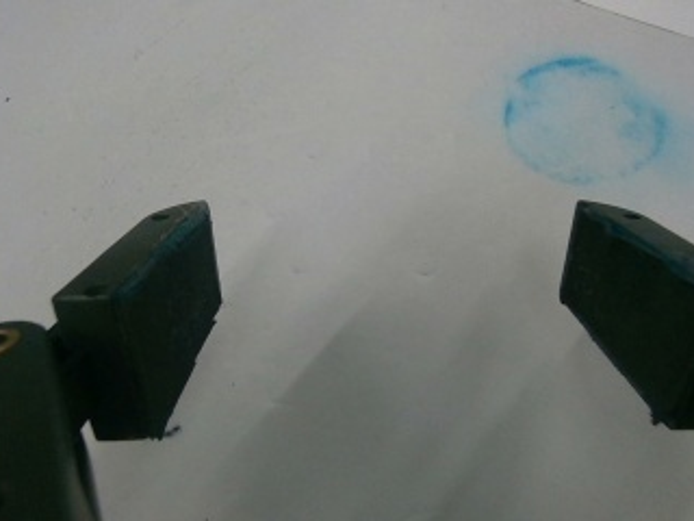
| point (415, 454) distance to camera | 0.11 m |
| est. distance point (161, 263) to point (215, 229) | 0.07 m |
| point (515, 485) range from camera | 0.10 m |
| camera-to-point (480, 83) distance | 0.15 m |
| closer one (point (14, 157), point (246, 472)) | point (246, 472) |
| distance between point (246, 472) and point (515, 485) | 0.06 m |
| farther from lens, point (161, 263) or point (215, 229) | point (215, 229) |
